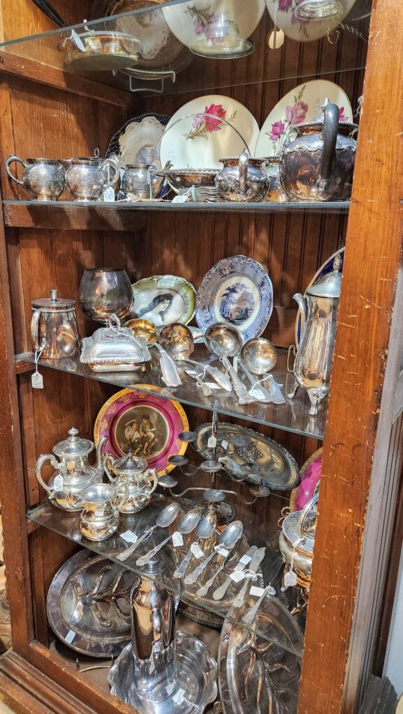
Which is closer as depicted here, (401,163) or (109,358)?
(401,163)

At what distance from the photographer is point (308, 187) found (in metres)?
0.81

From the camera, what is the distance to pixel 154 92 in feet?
4.28

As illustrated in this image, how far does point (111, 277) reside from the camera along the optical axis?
4.15 feet

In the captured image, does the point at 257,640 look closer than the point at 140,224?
Yes

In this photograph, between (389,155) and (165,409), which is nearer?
(389,155)

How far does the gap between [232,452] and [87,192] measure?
76 centimetres

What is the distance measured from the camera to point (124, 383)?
1100 mm

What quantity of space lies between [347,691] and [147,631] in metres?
0.57

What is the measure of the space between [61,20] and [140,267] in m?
0.64

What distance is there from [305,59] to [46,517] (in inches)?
50.6

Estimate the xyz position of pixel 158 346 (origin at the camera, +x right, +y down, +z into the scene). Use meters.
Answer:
(-0.11, -0.03, 1.26)

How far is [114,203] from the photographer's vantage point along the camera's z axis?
106 centimetres

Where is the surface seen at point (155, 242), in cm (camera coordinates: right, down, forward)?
(-14, -34, 143)

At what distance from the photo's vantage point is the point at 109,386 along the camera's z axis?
4.98ft

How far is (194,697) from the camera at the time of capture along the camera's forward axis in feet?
4.09

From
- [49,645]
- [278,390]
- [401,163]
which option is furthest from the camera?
[49,645]

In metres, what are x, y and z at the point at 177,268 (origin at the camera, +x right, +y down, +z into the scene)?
(-0.07, -0.25, 1.40)

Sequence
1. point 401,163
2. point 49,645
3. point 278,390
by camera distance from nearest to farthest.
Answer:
point 401,163
point 278,390
point 49,645

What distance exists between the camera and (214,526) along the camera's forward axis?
4.09 ft

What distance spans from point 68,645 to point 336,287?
1.21 meters

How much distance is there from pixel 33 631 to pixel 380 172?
143 cm

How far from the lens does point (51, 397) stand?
133cm
